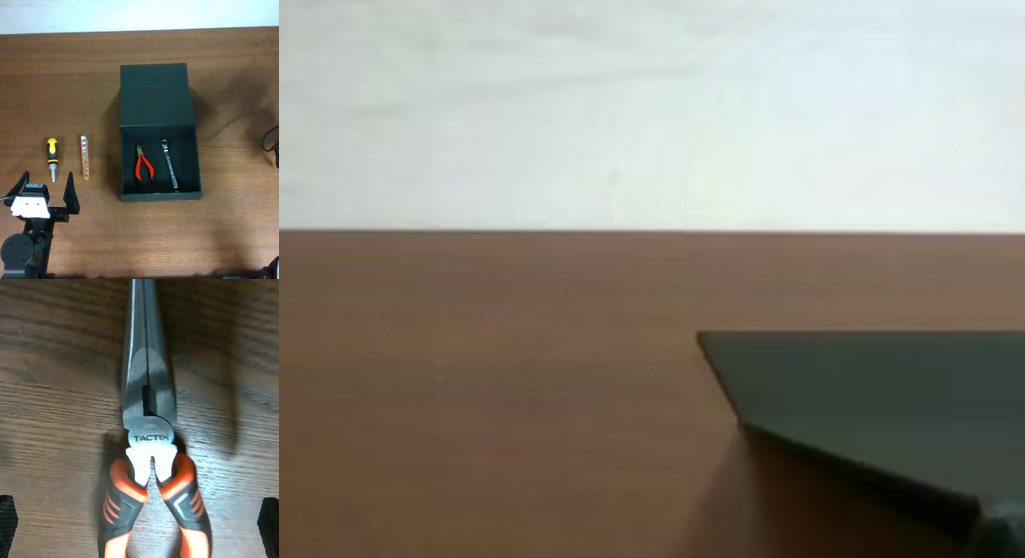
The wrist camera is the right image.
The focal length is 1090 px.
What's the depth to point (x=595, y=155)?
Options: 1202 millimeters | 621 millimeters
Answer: 621 millimeters
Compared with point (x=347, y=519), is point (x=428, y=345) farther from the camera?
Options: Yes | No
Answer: Yes
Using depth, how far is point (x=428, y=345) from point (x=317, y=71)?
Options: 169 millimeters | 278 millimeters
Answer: 169 millimeters
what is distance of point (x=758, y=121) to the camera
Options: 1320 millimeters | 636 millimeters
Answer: 636 millimeters
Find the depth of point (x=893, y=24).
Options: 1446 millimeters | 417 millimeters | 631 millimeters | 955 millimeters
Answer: 631 millimeters
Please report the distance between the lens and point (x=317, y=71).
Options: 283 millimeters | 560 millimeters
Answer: 560 millimeters
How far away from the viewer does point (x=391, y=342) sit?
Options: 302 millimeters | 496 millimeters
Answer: 496 millimeters
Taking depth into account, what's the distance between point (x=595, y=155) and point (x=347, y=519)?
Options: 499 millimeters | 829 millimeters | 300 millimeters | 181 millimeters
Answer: 300 millimeters
